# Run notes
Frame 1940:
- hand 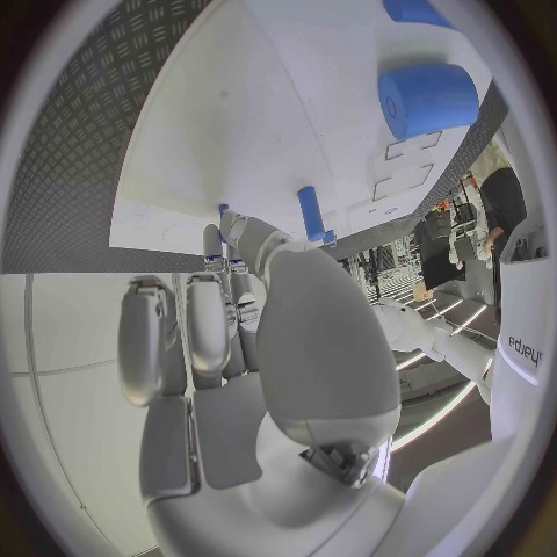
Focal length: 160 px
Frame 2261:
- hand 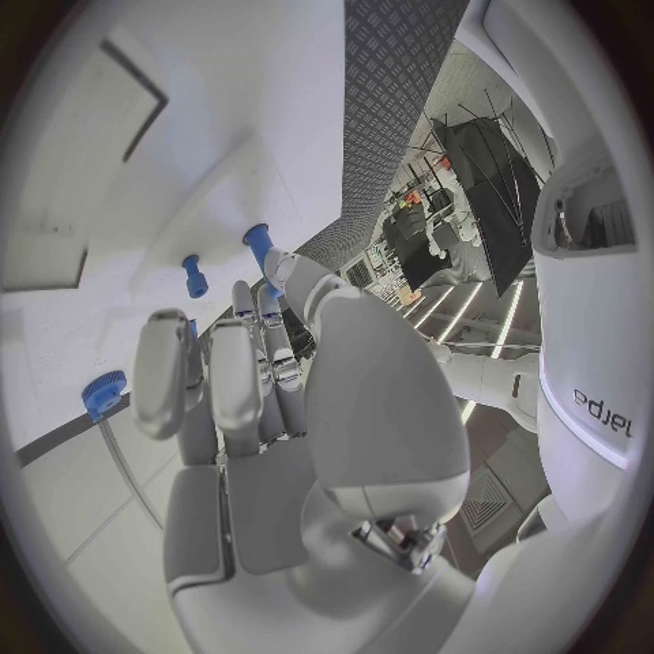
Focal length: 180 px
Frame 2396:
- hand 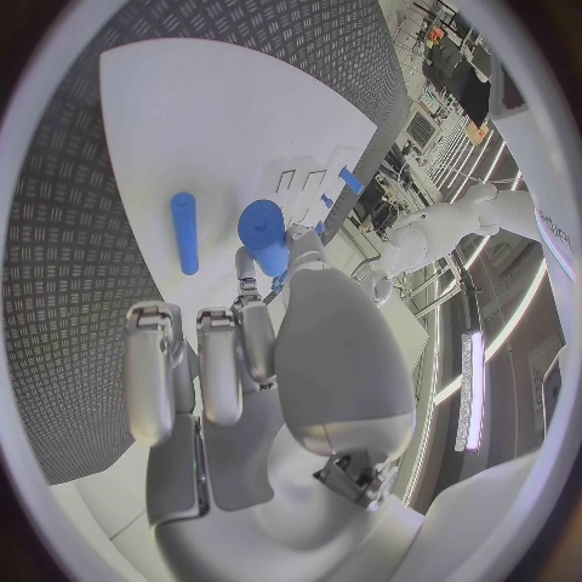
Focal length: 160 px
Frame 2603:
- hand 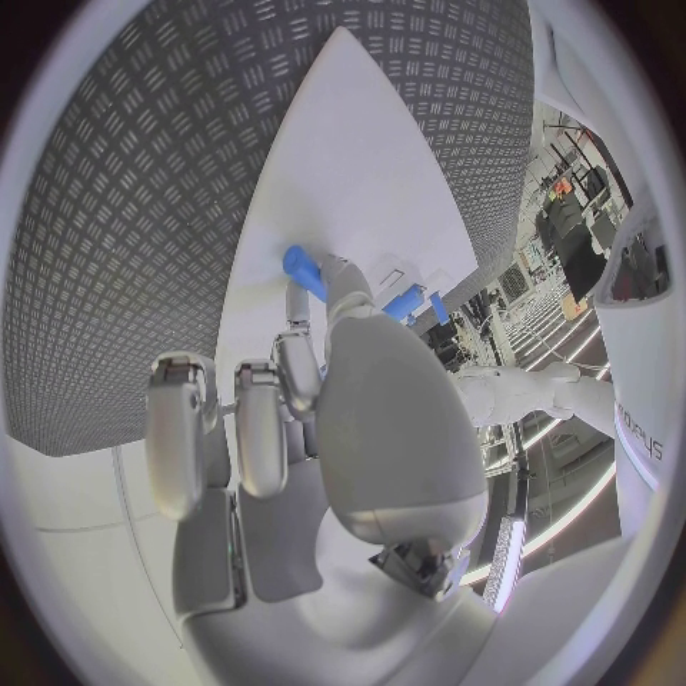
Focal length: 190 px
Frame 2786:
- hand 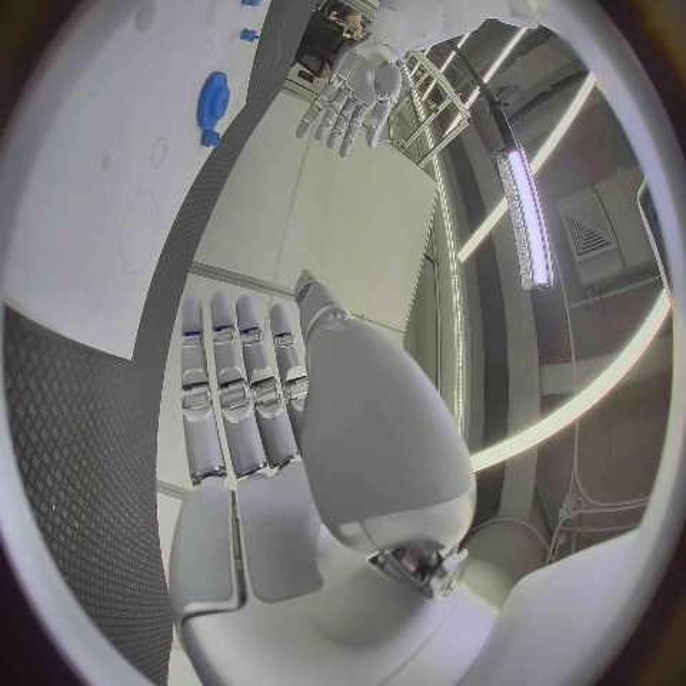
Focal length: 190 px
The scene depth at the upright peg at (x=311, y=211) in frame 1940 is 0.13 meters.
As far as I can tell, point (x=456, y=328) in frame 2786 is 1.78 meters from the camera.
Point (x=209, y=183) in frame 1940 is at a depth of 0.10 meters.
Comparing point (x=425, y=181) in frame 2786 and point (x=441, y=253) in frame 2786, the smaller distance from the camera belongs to point (x=425, y=181) in frame 2786.
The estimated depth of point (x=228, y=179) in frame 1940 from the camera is 0.11 meters.
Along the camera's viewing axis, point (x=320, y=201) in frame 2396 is 0.27 meters out.
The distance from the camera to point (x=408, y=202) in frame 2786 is 1.02 meters.
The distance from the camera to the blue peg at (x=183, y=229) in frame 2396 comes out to 0.08 meters.
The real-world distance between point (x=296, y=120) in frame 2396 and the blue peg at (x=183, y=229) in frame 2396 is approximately 0.11 meters.
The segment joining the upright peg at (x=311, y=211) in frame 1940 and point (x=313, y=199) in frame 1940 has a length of 0.01 meters.
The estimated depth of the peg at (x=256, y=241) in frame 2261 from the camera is 0.12 meters.
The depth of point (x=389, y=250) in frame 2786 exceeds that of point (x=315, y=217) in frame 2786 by 0.16 meters.
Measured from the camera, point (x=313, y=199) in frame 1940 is 0.13 meters away.
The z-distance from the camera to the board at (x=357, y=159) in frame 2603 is 0.07 meters.
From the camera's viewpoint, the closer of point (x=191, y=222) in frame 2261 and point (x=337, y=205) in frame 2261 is point (x=191, y=222) in frame 2261.
